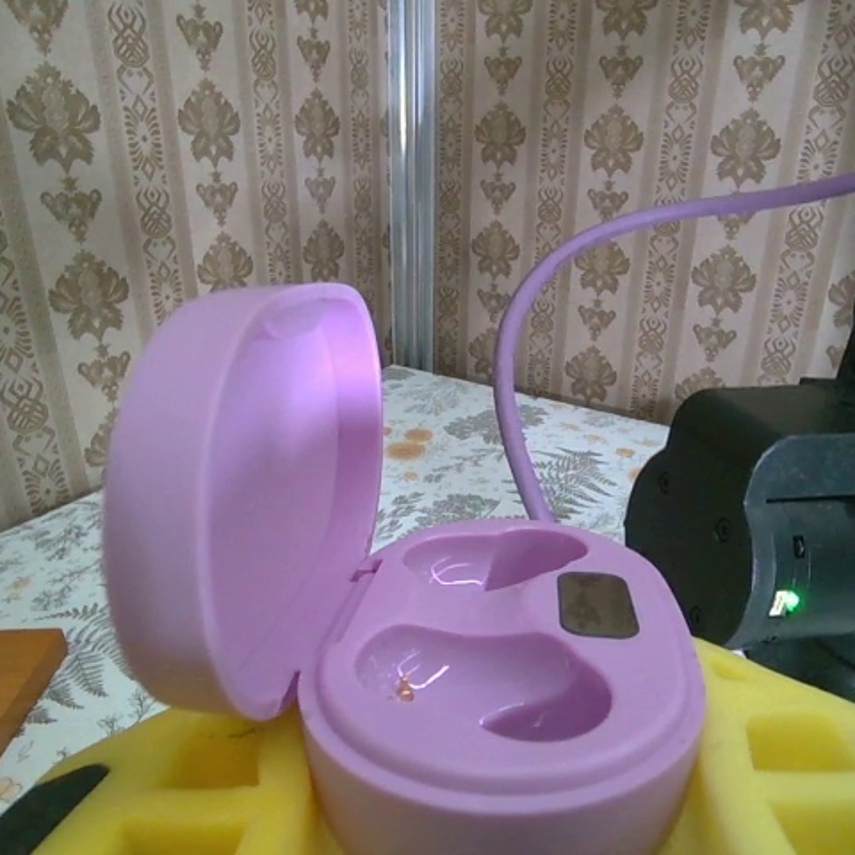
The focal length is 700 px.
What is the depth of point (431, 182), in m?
0.881
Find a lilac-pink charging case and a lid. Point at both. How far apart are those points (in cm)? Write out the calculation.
Lilac-pink charging case: pixel (492, 675), depth ≈ 7.0 cm
Lid: pixel (246, 464), depth ≈ 7.4 cm
Gap across the image ≈ 3.4 cm
Depth gap = 7.4 − 7.0 = 0.4 cm
Distance = √(gap across the image² + depth gap²) = √(3.4² + 0.4²) = 3.4 cm
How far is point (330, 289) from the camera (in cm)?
7.9
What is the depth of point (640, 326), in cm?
81.2
